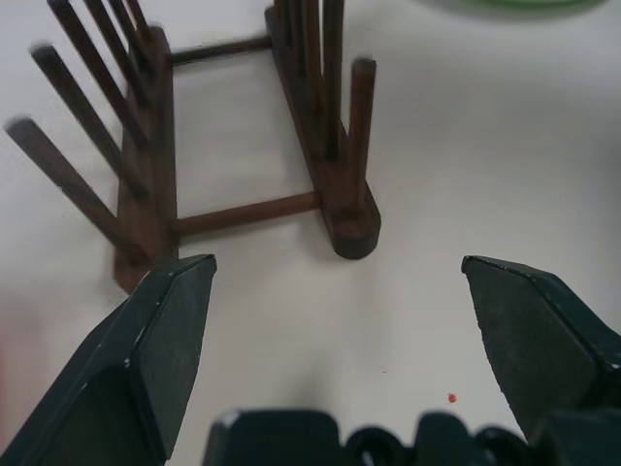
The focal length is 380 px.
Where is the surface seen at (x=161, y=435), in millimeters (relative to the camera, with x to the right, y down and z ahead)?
(-26, 35, 66)

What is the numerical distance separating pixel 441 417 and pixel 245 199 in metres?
0.158

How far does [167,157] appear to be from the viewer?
210 mm

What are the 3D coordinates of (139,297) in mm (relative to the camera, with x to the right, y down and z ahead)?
(-32, 12, 71)

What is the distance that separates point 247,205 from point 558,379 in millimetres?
151

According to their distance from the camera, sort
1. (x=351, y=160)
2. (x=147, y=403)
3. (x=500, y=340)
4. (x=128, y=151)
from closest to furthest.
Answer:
(x=147, y=403), (x=500, y=340), (x=351, y=160), (x=128, y=151)

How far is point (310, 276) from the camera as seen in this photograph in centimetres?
17.3

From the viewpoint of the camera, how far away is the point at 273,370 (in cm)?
15.2

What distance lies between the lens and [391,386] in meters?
0.146

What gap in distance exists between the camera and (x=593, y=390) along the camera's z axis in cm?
6.0

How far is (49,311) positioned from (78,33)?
0.121 meters

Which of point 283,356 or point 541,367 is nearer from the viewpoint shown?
point 541,367

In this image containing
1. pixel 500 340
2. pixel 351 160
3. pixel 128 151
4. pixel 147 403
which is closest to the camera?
pixel 147 403

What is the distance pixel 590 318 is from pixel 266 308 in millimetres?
122

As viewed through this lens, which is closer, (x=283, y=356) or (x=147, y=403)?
(x=147, y=403)

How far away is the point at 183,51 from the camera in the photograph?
0.868ft

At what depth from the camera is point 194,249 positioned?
0.185m

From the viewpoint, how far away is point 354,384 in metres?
0.148

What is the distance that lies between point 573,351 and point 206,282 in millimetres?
78

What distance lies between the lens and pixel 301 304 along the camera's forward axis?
0.166 m

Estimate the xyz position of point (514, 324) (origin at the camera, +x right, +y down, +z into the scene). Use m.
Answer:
(0.043, 0.019, 0.081)

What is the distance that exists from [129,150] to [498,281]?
180 mm

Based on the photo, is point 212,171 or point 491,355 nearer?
point 491,355
